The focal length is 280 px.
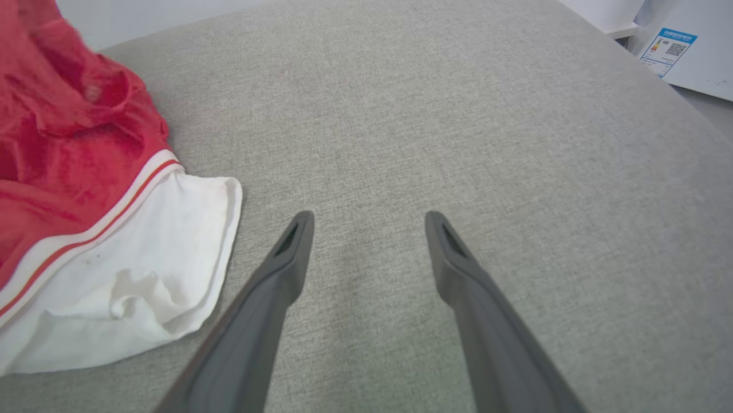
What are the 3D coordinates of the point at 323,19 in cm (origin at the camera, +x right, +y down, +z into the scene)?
(-4.2, -18.3, 27.6)

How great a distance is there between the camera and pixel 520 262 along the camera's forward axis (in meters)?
0.14

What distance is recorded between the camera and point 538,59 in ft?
0.71

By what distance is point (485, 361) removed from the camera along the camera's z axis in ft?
0.21

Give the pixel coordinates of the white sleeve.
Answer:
(142, 258)

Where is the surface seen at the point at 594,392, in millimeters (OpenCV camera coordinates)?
(98, 81, 114)

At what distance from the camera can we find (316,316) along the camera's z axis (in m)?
0.14

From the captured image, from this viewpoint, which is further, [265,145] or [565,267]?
[265,145]

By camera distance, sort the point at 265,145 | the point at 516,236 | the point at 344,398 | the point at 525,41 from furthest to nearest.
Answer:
the point at 525,41 → the point at 265,145 → the point at 516,236 → the point at 344,398

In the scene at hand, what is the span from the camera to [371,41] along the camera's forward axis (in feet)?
0.80

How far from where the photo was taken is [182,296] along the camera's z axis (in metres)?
0.14

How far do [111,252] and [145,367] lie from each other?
7.0 cm

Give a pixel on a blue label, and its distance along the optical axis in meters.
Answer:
(666, 52), 0.594 meters

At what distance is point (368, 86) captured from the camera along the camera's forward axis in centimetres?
21.0

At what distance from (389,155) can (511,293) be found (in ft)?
0.33

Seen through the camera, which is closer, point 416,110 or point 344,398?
point 344,398

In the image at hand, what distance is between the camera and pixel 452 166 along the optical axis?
0.559 ft

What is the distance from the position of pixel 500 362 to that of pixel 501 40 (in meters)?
0.26
